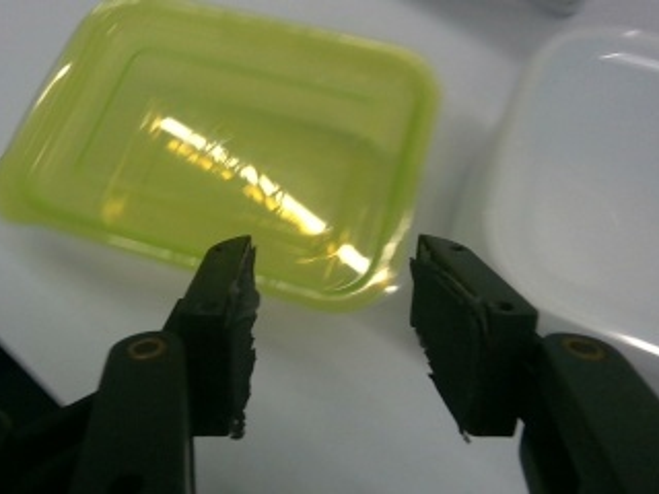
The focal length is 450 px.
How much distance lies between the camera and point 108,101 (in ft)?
0.74

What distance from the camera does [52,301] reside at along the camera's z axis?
0.646 feet

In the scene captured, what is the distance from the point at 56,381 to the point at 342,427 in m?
0.12

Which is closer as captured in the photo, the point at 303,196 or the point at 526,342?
the point at 526,342

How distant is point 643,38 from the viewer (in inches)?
9.85

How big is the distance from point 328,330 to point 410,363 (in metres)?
0.04

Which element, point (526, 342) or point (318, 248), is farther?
point (318, 248)

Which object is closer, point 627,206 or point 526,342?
point 526,342

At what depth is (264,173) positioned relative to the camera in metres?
0.22

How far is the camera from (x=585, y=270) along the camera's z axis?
0.691 feet

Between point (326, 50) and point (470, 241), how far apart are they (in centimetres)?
12.5

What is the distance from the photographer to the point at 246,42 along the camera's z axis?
237 millimetres

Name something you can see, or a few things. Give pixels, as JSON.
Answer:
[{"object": "clear box", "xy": [622, 186]}]

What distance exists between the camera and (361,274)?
0.666ft

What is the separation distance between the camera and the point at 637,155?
230 mm

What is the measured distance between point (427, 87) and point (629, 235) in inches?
4.66

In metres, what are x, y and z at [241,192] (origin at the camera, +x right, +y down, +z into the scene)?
(-0.043, -0.026, 0.215)

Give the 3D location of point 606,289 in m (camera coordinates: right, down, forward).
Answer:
(0.123, 0.019, 0.208)
